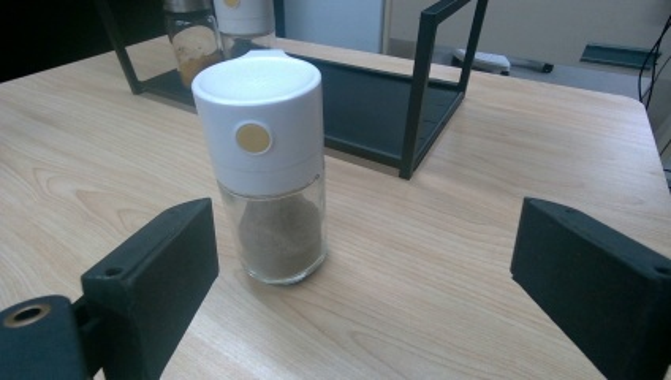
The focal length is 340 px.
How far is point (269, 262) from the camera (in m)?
0.213
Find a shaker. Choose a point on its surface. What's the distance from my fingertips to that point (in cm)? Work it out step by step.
Where the fingertips would meet: pixel (362, 216), depth ≈ 11.2 cm
Shaker: pixel (266, 163), depth ≈ 16.5 cm
Ahead = object depth − fingertip depth = 16.5 − 11.2 = 5.3 cm
Right of the fingertips ≈ -4.1 cm
Down from the fingertips ≈ -2.1 cm
Distance = √(ahead² + right² + down²) = √(5.3² + (-4.1)² + (-2.1)²) = 7.0 cm
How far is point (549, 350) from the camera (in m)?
0.198
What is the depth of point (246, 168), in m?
0.166
